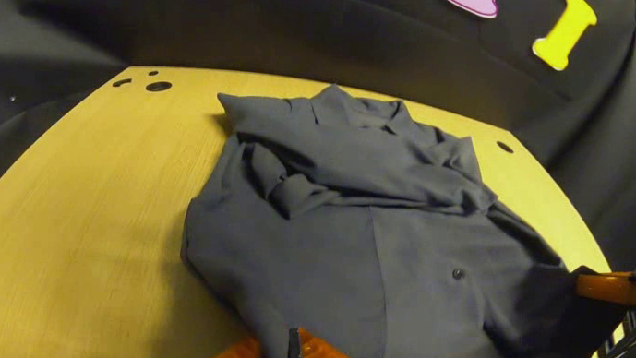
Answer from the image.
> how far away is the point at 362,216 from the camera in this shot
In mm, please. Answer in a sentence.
Relative to the camera, the point at 362,216 sits at a depth of 337mm.
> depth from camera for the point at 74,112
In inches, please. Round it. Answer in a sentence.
The point at 74,112 appears at a camera distance of 16in.
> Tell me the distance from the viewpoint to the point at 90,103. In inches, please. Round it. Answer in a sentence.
Measured from the camera, the point at 90,103 is 17in away.
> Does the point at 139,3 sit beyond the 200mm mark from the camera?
yes
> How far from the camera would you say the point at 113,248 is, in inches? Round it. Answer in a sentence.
In camera coordinates, the point at 113,248 has a depth of 9in.
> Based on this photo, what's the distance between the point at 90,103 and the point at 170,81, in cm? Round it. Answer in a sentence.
The point at 170,81 lies at a distance from the point at 90,103 of about 18cm.
